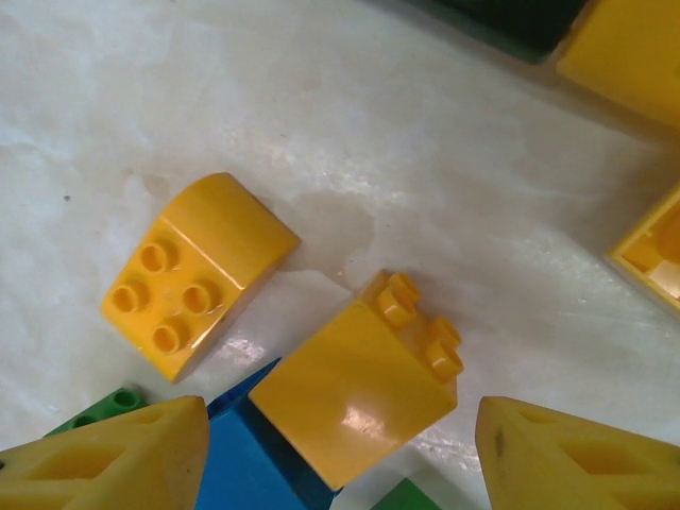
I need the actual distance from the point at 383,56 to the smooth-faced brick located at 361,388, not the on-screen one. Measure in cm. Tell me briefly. Roughly 8.4 centimeters in a straight line.
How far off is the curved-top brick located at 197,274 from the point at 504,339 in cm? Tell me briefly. Somewhere around 8.6 centimeters.
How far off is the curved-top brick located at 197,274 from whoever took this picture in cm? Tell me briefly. It's 11.2 centimeters away.
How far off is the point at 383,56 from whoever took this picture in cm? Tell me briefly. 10.9 centimeters or so.
